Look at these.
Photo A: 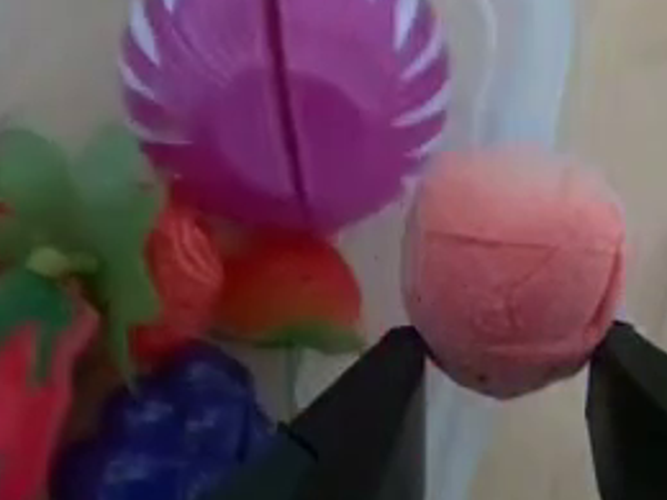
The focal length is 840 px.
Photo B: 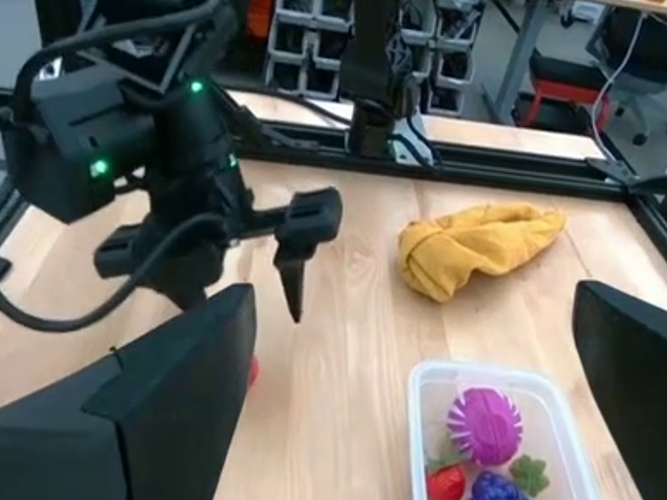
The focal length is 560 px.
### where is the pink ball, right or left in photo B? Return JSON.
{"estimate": "right"}

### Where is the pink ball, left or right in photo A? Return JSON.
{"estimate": "right"}

